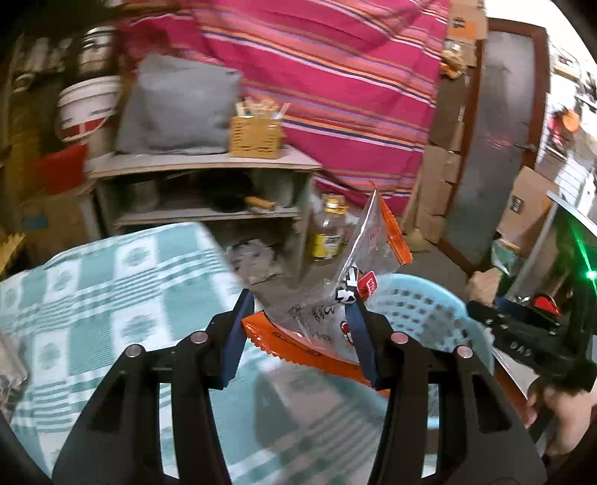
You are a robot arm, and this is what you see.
(1) Is point (423,275) out past 90 centimeters from the camera?
Solution: Yes
(2) Find the worktop cloth. Give the pixel, then the depth in cm.
Solution: (112,284), 26.0 centimeters
